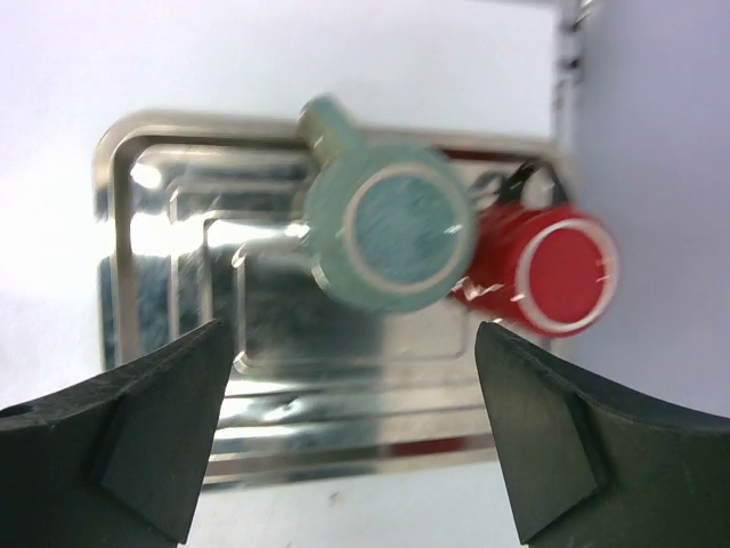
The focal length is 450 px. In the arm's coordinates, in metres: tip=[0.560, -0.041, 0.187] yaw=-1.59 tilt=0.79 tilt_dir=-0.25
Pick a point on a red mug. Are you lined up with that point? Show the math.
Red mug: pixel (543, 271)
Going straight down, the gripper lands at: (299, 271)
Gap right in the picture ≈ 0.138 m
Gap up in the picture ≈ 0.008 m
Picture right, in the arm's axes = (cos(yaw), sin(yaw)) = (cos(-1.59), sin(-1.59)) = (-0.019, -1.000)
Picture up, in the arm's axes = (-sin(yaw), cos(yaw)) = (1.000, -0.019)
Move = gap right × picture right + gap up × picture up = 0.138 × (-0.019, -1.000) + 0.008 × (1.000, -0.019) = (0.005, -0.138) m
Goal = tip + move = (0.560, -0.041) + (0.005, -0.138) = (0.565, -0.179) m
Distance to move = √(0.005² + (-0.138)²) = 0.138 m
Lined up (within 0.02 m)? 0.138 ≥ 0.02, so no
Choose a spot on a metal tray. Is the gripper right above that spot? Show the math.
Metal tray: pixel (338, 391)
Going straight down, the gripper lands at: (299, 271)
Gap right in the picture ≈ 0.028 m
Gap up in the picture ≈ -0.091 m
Picture right, in the arm's axes = (cos(yaw), sin(yaw)) = (cos(-1.59), sin(-1.59)) = (-0.019, -1.000)
Picture up, in the arm's axes = (-sin(yaw), cos(yaw)) = (1.000, -0.019)
Move = gap right × picture right + gap up × picture up = 0.028 × (-0.019, -1.000) + (-0.091) × (1.000, -0.019) = (-0.092, -0.026) m
Goal = tip + move = (0.560, -0.041) + (-0.092, -0.026) = (0.468, -0.067) m
Distance to move = √((-0.092)² + (-0.026)²) = 0.096 m
Lined up (within 0.02 m)? 0.096 ≥ 0.02, so no
